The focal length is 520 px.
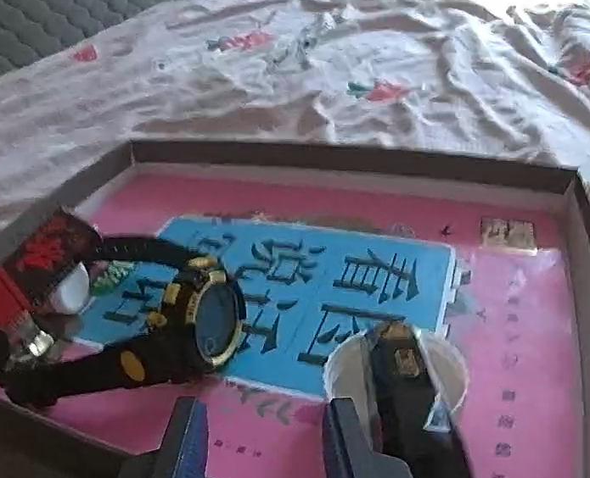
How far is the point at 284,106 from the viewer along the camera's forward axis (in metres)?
0.459

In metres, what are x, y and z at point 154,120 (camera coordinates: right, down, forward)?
(-0.130, -0.112, 0.472)

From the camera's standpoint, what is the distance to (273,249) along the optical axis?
10.81 inches

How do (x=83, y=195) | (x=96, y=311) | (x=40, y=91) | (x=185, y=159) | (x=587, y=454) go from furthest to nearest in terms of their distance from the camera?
(x=40, y=91)
(x=185, y=159)
(x=83, y=195)
(x=96, y=311)
(x=587, y=454)

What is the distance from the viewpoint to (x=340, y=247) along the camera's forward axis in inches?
10.68

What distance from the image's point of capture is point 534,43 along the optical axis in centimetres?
59.9

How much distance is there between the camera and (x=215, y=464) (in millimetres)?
166

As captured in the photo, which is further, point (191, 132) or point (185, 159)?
point (191, 132)

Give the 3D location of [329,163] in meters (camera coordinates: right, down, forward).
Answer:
(0.022, -0.047, 0.323)

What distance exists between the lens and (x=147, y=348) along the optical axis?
0.589 ft

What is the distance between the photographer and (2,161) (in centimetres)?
42.1

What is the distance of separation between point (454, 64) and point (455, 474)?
1.611ft

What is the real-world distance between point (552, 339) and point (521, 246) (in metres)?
0.071

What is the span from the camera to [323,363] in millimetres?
203

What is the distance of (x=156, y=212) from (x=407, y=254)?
0.159 metres

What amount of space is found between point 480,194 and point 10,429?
0.883 feet

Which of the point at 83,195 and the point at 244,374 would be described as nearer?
the point at 244,374

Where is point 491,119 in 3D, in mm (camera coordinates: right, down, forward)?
(167, -103, 418)

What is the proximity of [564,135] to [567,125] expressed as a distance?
3.1cm

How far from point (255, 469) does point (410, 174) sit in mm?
203

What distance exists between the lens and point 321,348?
211 millimetres

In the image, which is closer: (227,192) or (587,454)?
(587,454)

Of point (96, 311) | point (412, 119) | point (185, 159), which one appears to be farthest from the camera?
point (412, 119)
